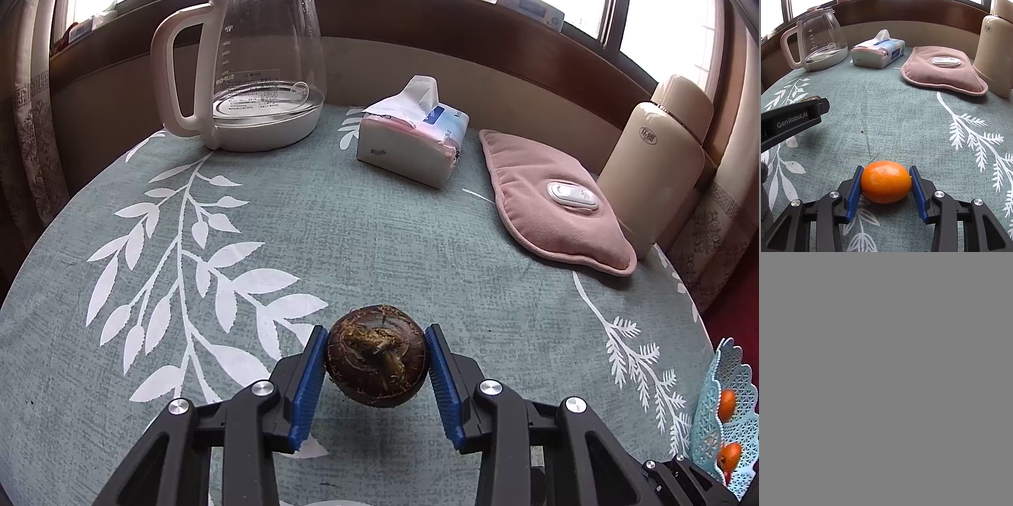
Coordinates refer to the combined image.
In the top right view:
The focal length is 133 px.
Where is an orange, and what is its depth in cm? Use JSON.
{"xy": [886, 183], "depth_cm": 9.3}
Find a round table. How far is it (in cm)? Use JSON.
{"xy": [887, 116], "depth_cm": 17.6}
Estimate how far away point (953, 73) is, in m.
0.192
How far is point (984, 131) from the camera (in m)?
0.149
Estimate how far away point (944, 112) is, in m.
0.172
